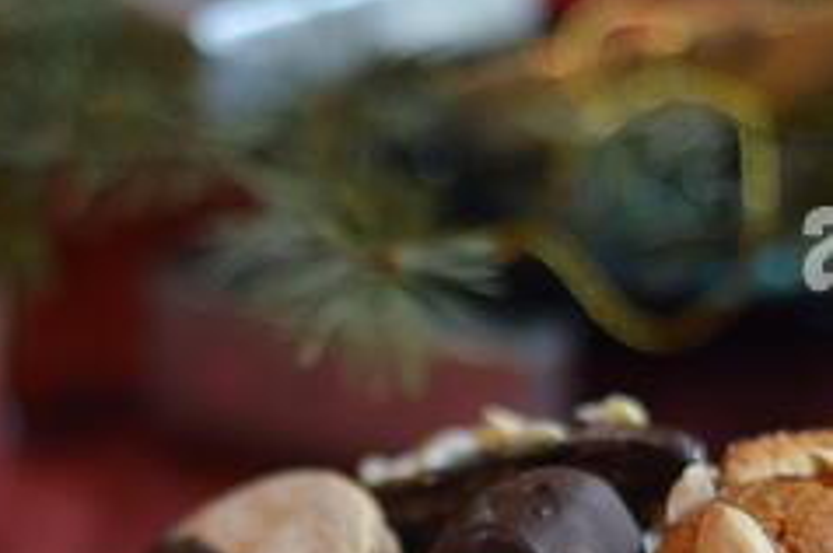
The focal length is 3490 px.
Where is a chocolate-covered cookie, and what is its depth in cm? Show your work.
Pixel: (516, 453)
Opposite edges: (365, 484), (701, 442)
Size in the image = sqrt((701 - 365)^2 + (484 - 442)^2) = 339 px
Real size ≈ 5.5 cm
Distance = focal length * real size / size in the image = 3490 * 5.5 / 339 = 56.6 cm
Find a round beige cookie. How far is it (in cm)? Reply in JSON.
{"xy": [306, 544], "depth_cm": 56.2}
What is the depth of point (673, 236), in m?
0.761
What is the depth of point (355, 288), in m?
0.665
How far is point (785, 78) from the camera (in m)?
0.764
